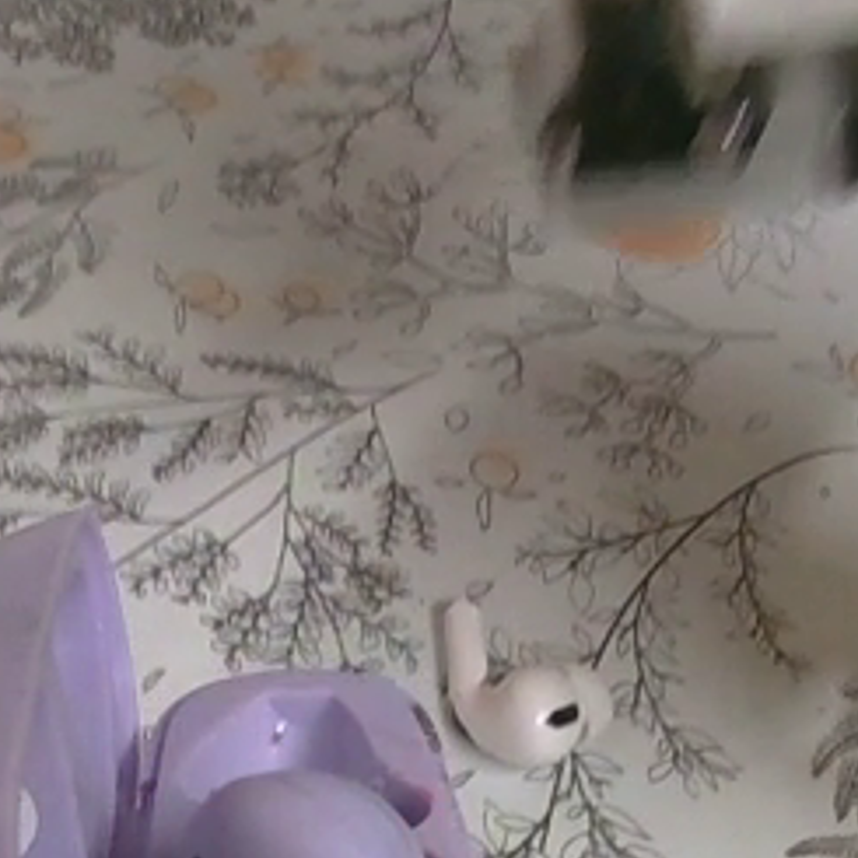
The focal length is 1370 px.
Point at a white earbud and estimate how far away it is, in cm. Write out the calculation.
Pixel: (523, 705)
Edge pixels: (438, 657), (584, 741)
Apparent size = sqrt((584 - 438)^2 + (741 - 657)^2) = 168 px
Physical size ≈ 2.7 cm
Distance = focal length * physical size / apparent size = 1370 * 2.7 / 168 = 22.0 cm
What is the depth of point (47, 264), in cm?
26.8
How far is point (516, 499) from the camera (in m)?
0.245
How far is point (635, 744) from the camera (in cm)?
21.4
